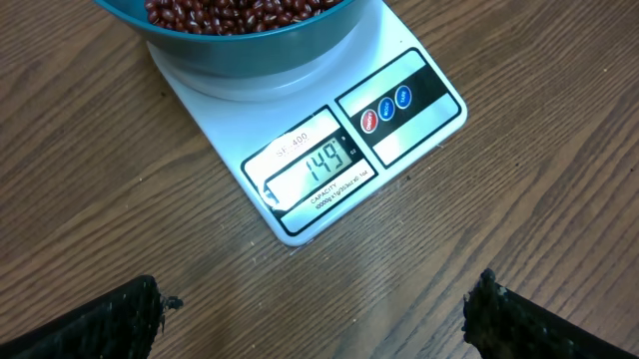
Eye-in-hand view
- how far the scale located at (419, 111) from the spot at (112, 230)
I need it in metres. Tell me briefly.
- Around 0.215 m.
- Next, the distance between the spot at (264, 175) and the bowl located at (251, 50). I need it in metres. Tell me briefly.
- Best guess: 0.082 m.
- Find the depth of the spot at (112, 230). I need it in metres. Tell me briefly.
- Somewhere near 0.209 m.
